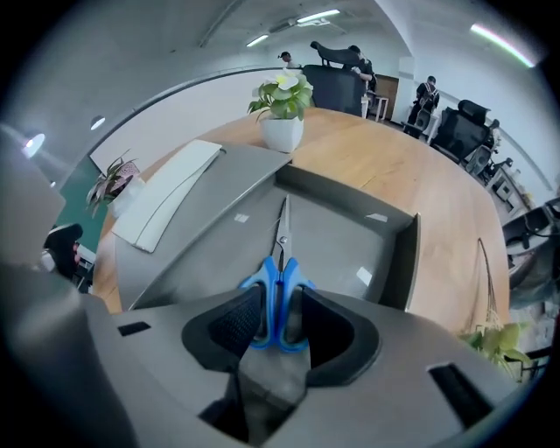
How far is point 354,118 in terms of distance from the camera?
387 millimetres

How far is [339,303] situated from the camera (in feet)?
0.242

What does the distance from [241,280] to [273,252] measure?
0.039 meters

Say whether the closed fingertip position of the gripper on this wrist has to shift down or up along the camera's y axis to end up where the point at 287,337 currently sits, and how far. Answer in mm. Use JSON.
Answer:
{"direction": "down", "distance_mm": 47}

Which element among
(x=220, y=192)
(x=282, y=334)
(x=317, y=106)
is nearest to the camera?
(x=282, y=334)

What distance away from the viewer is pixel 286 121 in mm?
187

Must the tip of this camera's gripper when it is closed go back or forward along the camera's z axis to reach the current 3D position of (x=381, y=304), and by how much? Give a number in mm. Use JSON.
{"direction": "back", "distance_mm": 22}

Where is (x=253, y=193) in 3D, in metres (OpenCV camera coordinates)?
(-0.033, -0.035, 0.153)

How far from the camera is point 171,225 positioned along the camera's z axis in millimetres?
104

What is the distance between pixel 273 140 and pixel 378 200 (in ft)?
0.672

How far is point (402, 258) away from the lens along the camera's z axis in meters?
0.089

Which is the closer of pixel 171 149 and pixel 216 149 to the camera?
pixel 216 149

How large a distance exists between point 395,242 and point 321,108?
88.2 cm

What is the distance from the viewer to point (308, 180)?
0.486 feet

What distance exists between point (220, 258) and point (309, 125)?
0.418m

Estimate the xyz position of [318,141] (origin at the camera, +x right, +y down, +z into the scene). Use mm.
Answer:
(85, -189, 270)

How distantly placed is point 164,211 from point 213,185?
2.12 inches

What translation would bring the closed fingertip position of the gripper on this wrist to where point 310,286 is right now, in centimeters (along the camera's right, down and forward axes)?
(3.3, 0.3, 0.3)

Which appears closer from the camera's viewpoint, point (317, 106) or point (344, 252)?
point (344, 252)

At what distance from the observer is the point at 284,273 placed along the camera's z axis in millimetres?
115

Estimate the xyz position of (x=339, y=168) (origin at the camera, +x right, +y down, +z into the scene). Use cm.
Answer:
(9.7, -9.3, 20.3)

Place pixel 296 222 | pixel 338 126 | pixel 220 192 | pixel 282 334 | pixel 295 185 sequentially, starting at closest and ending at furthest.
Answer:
1. pixel 282 334
2. pixel 220 192
3. pixel 296 222
4. pixel 295 185
5. pixel 338 126

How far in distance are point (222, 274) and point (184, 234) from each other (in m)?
0.052

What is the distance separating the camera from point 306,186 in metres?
0.156

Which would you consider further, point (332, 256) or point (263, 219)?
point (263, 219)

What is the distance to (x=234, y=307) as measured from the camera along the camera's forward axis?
2.81 inches

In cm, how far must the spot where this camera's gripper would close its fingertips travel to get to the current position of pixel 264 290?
1.0
